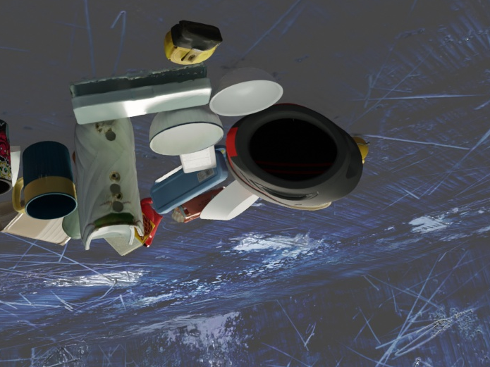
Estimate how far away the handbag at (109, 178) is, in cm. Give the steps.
Edge pixels: (105, 121), (120, 254)
Actual span ≈ 20.6 cm
Span in the image = √((120 − 105)² + (254 − 121)²) = 134 px
Focal length ≈ 650 px
Distance = focal length × actual span / span in the image = 650 × 20.6 / 134 = 99.9 cm
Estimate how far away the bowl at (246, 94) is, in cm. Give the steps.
Edge pixels: (208, 105), (282, 86)
Actual span ≈ 11.2 cm
Span in the image = √((282 − 208)² + (105 − 86)²) = 76 px
Distance = focal length × actual span / span in the image = 650 × 11.2 / 76 = 95.8 cm
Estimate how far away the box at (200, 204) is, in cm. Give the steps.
Edge pixels: (171, 217), (224, 188)
Actual span ≈ 12.8 cm
Span in the image = √((224 − 171)² + (217 − 188)²) = 60 px
Distance = focal length × actual span / span in the image = 650 × 12.8 / 60 = 138.7 cm
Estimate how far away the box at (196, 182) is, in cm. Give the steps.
Edge pixels: (152, 201), (225, 161)
Actual span ≈ 16.4 cm
Span in the image = √((225 − 152)² + (201 − 161)²) = 83 px
Distance = focal length × actual span / span in the image = 650 × 16.4 / 83 = 128.4 cm
